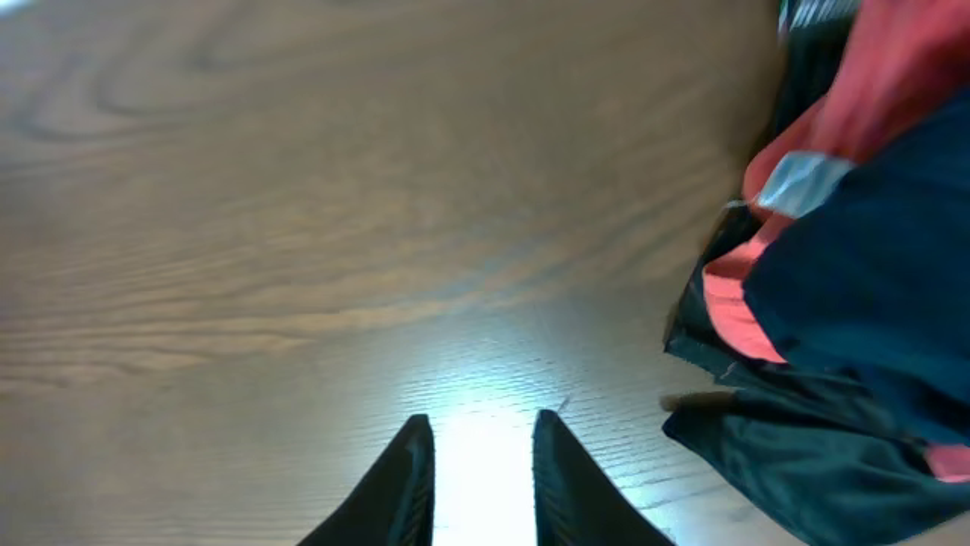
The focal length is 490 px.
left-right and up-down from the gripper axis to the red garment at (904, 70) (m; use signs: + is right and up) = (0.188, 0.062)
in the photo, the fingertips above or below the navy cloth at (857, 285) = below
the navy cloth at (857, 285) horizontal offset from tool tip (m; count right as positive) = 0.145
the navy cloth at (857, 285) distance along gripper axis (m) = 0.099
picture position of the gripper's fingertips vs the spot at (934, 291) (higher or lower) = lower
